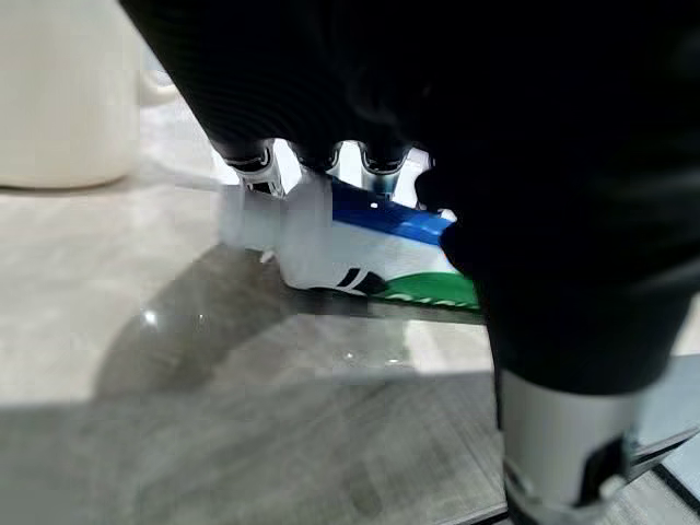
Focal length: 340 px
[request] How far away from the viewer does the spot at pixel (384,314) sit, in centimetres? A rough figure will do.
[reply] 17 centimetres
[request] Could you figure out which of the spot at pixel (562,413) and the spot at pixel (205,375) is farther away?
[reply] the spot at pixel (205,375)
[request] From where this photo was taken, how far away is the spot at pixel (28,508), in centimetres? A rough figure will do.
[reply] 12 centimetres
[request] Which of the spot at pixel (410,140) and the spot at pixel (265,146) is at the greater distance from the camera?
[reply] the spot at pixel (265,146)
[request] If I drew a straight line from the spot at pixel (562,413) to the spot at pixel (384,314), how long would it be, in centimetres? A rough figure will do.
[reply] 9 centimetres
